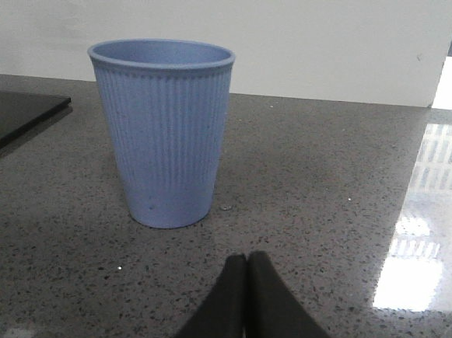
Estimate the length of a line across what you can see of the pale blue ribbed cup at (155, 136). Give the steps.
Physical size ≈ 12.3 cm
Edge pixels: (150, 225), (162, 40)
Size in pixels = sqrt((162 - 150)^2 + (225 - 40)^2) = 185 px
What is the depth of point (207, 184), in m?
0.244
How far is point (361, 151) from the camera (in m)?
0.391
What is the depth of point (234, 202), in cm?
28.4
